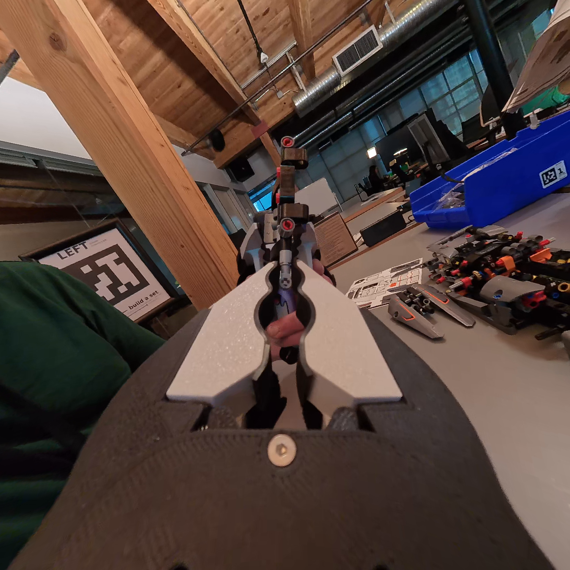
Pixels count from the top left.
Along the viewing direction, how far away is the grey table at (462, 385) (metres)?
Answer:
approximately 0.201 m
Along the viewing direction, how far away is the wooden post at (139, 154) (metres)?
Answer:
approximately 0.680 m
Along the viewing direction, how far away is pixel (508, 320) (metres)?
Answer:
approximately 0.213 m
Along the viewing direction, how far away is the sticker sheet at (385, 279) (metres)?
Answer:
approximately 0.480 m
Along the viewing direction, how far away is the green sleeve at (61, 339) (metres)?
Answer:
approximately 0.287 m
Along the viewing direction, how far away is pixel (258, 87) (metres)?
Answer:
approximately 4.281 m
